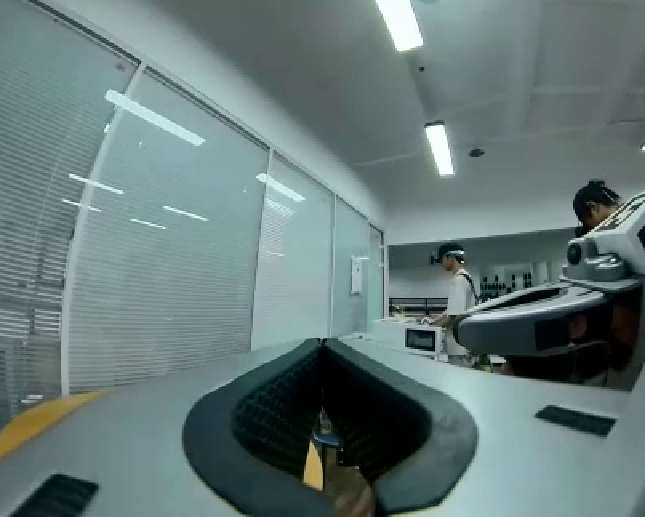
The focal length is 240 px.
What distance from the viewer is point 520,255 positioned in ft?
14.557

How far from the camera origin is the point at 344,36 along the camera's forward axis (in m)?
1.909

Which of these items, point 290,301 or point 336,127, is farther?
point 336,127

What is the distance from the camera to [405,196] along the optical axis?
456.2cm

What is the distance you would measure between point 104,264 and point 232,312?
859 mm

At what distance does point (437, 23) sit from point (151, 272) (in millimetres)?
3435

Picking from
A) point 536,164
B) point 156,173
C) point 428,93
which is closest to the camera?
point 156,173

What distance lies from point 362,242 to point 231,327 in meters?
2.462

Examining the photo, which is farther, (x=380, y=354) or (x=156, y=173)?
(x=156, y=173)

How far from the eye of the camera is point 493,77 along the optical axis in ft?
7.408

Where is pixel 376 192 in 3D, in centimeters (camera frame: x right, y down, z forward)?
(102.8, -121.8, 434.0)

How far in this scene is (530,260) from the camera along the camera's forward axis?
4.327 meters

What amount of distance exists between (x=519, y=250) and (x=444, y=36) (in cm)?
455.9

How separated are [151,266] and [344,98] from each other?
9.786 ft

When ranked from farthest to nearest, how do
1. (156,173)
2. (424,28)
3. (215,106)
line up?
(424,28) > (215,106) > (156,173)

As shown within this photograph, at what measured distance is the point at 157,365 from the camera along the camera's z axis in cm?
113.1

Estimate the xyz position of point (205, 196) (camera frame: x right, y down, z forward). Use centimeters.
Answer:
(-76.5, -39.5, 144.1)

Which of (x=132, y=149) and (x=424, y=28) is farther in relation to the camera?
(x=424, y=28)

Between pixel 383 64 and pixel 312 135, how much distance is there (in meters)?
1.209

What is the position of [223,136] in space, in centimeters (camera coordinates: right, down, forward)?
(-73.5, -88.2, 154.9)

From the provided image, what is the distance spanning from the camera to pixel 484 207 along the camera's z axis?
3955 millimetres

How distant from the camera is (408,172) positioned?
4216 millimetres

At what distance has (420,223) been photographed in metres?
4.447
